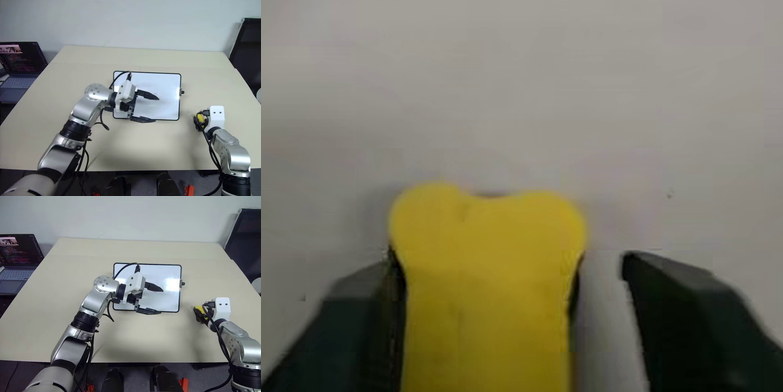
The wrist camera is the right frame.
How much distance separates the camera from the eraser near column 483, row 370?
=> roughly 95 mm
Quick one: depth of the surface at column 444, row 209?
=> roughly 105 mm
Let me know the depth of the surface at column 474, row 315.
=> roughly 98 mm
